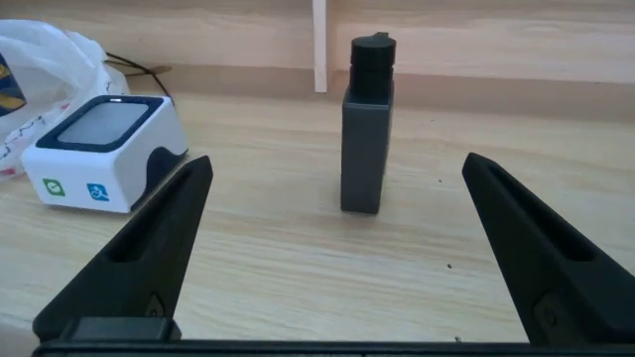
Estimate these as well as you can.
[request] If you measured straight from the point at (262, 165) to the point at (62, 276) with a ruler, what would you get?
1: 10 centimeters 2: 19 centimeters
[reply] 2
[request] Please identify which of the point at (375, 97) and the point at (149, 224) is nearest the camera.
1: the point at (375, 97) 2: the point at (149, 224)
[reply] 2
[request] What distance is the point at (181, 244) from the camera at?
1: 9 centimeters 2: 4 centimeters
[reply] 1
